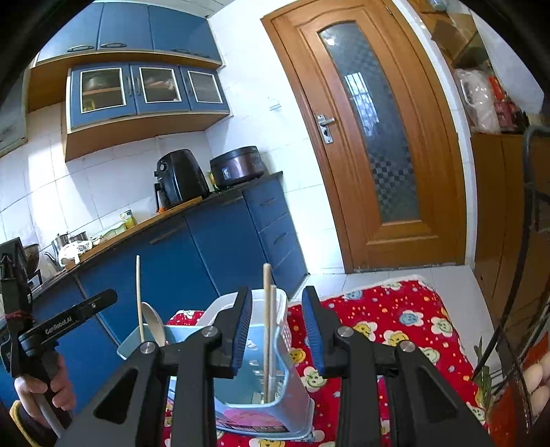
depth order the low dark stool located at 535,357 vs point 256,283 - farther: not in the image
